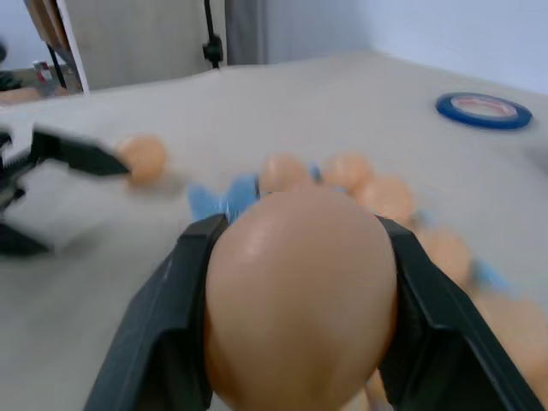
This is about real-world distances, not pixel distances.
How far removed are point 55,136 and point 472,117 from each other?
46.6cm

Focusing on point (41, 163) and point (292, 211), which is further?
point (41, 163)

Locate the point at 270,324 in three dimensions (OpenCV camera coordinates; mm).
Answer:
(0, 20, 57)

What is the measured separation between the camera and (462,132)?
41.4 centimetres

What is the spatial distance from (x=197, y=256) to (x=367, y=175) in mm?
203

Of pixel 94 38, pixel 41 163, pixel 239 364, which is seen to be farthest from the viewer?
pixel 94 38

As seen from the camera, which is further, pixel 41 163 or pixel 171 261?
pixel 41 163

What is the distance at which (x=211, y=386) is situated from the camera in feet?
0.21

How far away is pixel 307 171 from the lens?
26.1cm

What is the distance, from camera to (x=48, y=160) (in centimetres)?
23.8

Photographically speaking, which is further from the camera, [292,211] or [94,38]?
[94,38]

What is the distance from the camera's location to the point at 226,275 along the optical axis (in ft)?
0.20

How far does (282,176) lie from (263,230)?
0.601ft

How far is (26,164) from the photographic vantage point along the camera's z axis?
0.22 meters

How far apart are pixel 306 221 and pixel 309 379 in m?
0.03

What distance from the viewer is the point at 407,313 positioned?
0.204 feet

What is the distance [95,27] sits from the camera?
2.708ft

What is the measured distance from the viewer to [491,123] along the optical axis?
42.2cm

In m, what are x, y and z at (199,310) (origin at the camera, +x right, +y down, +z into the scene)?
(-0.012, 0.019, 0.061)

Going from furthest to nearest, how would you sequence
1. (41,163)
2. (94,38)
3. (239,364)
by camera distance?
(94,38), (41,163), (239,364)

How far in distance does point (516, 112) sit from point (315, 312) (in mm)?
525

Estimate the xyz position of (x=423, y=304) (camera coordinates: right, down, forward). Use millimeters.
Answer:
(27, 17, 58)
